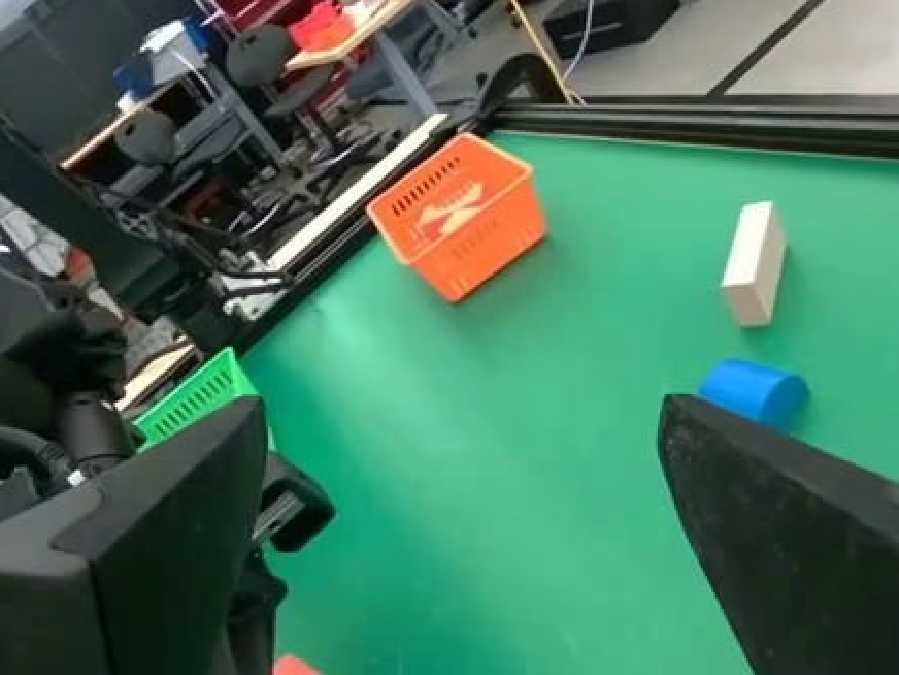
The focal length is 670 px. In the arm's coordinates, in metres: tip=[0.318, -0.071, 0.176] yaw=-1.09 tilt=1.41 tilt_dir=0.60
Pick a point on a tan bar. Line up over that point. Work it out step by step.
Tan bar: pixel (753, 261)
Where the gripper would land: below the image
Gap right in the image ≈ 0.088 m
Gap up in the image ≈ 0.198 m
Image right, in the arm's axes = (cos(yaw), sin(yaw)) = (cos(-1.09), sin(-1.09)) = (0.462, -0.887)
Image up, in the arm's axes = (-sin(yaw), cos(yaw)) = (0.887, 0.462)
Move = gap right × image right + gap up × image up = 0.088 × (0.462, -0.887) + 0.198 × (0.887, 0.462) = (0.216, 0.013) m
Target = tip + move = (0.318, -0.071) + (0.216, 0.013) = (0.534, -0.058) m
Length of the move = √(0.216² + 0.013²) = 0.216 m
Lined up already (within 0.02 m)? 0.216 ≥ 0.02, so no
